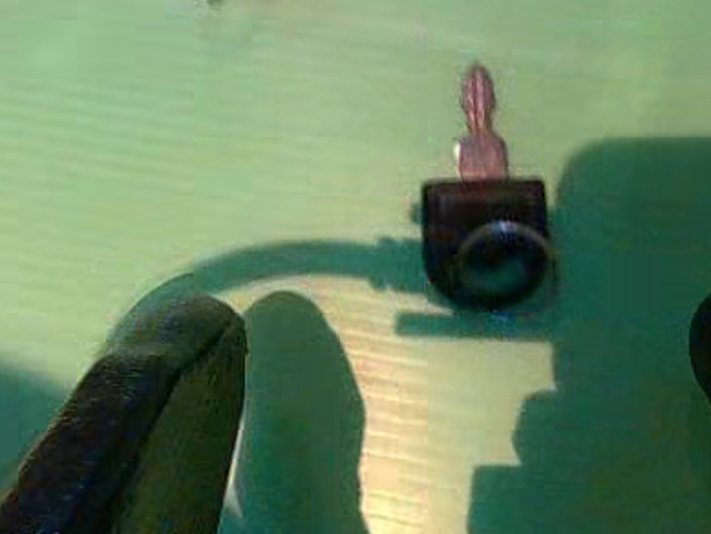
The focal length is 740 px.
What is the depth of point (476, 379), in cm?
11.5
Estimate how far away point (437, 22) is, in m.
0.13
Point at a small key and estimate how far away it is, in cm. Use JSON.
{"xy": [487, 218], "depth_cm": 11.7}
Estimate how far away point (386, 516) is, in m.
0.11
